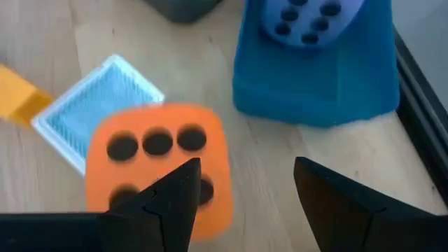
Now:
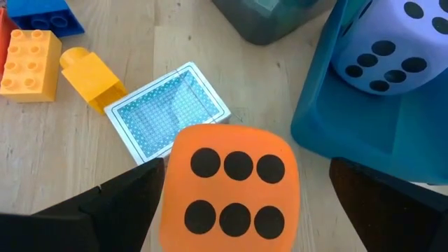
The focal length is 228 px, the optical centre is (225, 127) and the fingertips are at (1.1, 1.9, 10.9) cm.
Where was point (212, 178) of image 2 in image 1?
[131, 160]
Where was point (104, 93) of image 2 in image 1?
[24, 106]
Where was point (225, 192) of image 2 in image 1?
[146, 169]
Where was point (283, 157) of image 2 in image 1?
[204, 124]
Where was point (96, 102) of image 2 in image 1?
[20, 118]
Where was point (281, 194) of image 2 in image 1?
[207, 159]
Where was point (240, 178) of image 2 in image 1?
[161, 152]
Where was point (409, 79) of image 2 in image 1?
[332, 24]
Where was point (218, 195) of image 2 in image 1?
[140, 174]
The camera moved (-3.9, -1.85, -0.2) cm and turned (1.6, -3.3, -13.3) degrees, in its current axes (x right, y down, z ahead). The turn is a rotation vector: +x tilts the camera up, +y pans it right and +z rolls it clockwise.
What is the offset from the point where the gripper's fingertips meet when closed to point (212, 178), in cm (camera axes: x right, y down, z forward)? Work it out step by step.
Same point in image 1: (131, 160)
Lens distortion: small
Without the rotation = (131, 160) rotated by (-1.6, 3.3, 13.3) degrees = (140, 145)
Shift in x = 140 - 212 = -72 px
Pixels from centre = 140 - 225 = -85 px
Depth = (focal length · move right - pixels from centre · move ahead) / shift = (228 · (-3.9) - (-85) · (-0.2)) / (-72) = (-889.2 - 17) / (-72) = -906.2 / (-72) = 12.6 cm
Right of the camera = (x - centre x) · depth / focal length = (212 - 225) · 12.6 / 228 = -0.7 cm
Down from the camera = (y - centre y) · depth / focal length = (178 - 127) · 12.6 / 228 = 2.8 cm
From the fingertips = (right, down, depth) - fingertips = (-0.7, 2.8, 12.6) - (1.1, 1.9, 10.9) = (-1.8, 0.9, 1.7) cm
Between the fingers? maybe
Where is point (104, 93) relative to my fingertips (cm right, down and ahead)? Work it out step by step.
Same point in image 1: (24, 106)
Lens distortion: small
Without the rotation = (24, 106) rotated by (-1.6, 3.3, 13.3) degrees = (56, 71)
Shift in x = 56 - 104 = -48 px
Pixels from centre = 56 - 225 = -169 px
Depth = (focal length · move right - pixels from centre · move ahead) / shift = (228 · (-3.9) - (-169) · (-0.2)) / (-48) = (-889.2 - 33.8) / (-48) = -923 / (-48) = 19.2 cm
Right of the camera = (x - centre x) · depth / focal length = (104 - 225) · 19.2 / 228 = -10.2 cm
Down from the camera = (y - centre y) · depth / focal length = (93 - 127) · 19.2 / 228 = -2.9 cm
From the fingertips = (right, down, depth) - fingertips = (-10.2, -2.9, 19.2) - (1.1, 1.9, 10.9) = (-11.3, -4.8, 8.3) cm
Between the fingers? no
